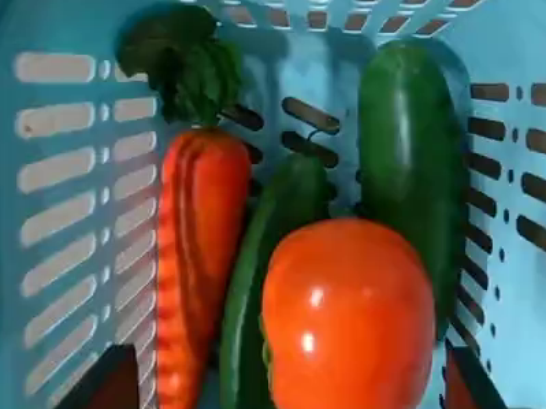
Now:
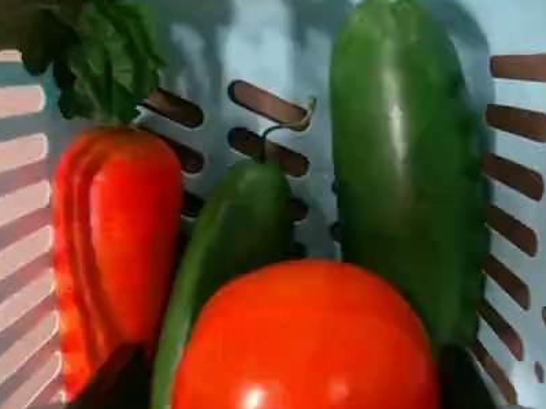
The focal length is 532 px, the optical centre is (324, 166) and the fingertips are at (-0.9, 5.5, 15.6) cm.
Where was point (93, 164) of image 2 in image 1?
[195, 153]
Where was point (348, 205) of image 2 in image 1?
[369, 185]
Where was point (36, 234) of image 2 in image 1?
[147, 202]
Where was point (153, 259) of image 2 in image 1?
[228, 223]
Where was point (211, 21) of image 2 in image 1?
[272, 54]
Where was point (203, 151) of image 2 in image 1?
[261, 148]
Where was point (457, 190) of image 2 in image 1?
[446, 176]
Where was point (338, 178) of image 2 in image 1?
[362, 166]
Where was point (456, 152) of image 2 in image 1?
[444, 149]
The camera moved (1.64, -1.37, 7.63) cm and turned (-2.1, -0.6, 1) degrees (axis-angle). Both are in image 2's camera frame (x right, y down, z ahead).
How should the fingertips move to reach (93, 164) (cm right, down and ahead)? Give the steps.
Match in image 1: (195, 153)
Lens distortion: small
With the camera's turn undone = (195, 153) rotated by (2.1, 0.6, -1) degrees = (200, 136)
Parallax in x = 200 - 93 = 107 px
Pixels from centre = 200 - 324 = -124 px
Depth = (focal length · move right - pixels from centre · move ahead) / parallax = (532 · 1.64 - (-124) · 7.63) / 107 = (872.48 - (-946.12)) / 107 = 1818.6 / 107 = 17.0 cm
Right of the camera = (x - centre x) · depth / focal length = (93 - 324) · 17.0 / 532 = -7.4 cm
Down from the camera = (y - centre y) · depth / focal length = (164 - 166) · 17.0 / 532 = -0.1 cm
Offset = (right, down, depth) - fingertips = (-7.4, -0.1, 17.0) - (-0.9, 5.5, 15.6) = (-6.5, -5.6, 1.4) cm
Would closing now pinch that exact spot? no
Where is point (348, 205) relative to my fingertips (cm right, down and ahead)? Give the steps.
Match in image 1: (369, 185)
Lens distortion: small
With the camera's turn undone = (369, 185) rotated by (2.1, 0.6, -1) degrees = (375, 165)
Parallax in y = 165 - 205 = -40 px
Pixels from centre = 165 - 166 = -1 px
Depth = (focal length · move down - pixels from centre · move ahead) / parallax = (532 · (-1.37) - (-1) · 7.63) / (-40) = (-728.84 - (-7.63)) / (-40) = -721.21 / (-40) = 18.0 cm
Right of the camera = (x - centre x) · depth / focal length = (348 - 324) · 18.0 / 532 = 0.8 cm
Down from the camera = (y - centre y) · depth / focal length = (205 - 166) · 18.0 / 532 = 1.3 cm
Offset = (right, down, depth) - fingertips = (0.8, 1.3, 18.0) - (-0.9, 5.5, 15.6) = (1.7, -4.2, 2.4) cm
Would closing now pinch that exact spot? no
